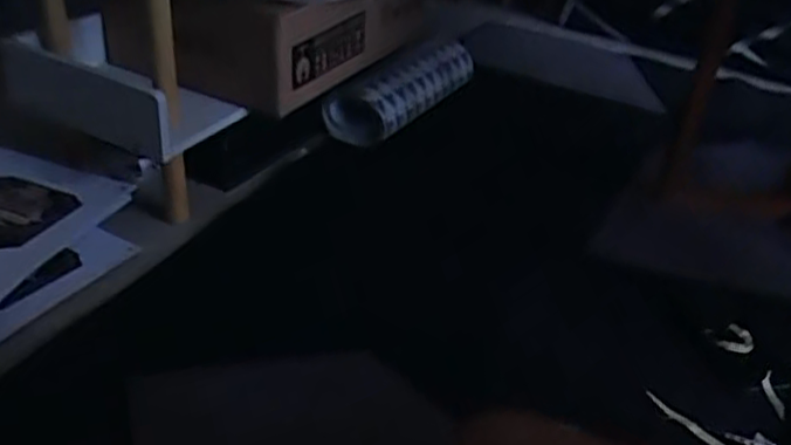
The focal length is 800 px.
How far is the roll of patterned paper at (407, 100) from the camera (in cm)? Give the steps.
Edge pixels: (327, 132), (472, 58)
Physical span: about 24.3 cm
Apparent span = sqrt((472 - 327)^2 + (132 - 58)^2) = 163 px
Distance = focal length * physical span / apparent span = 800 * 24.3 / 163 = 119.3 cm
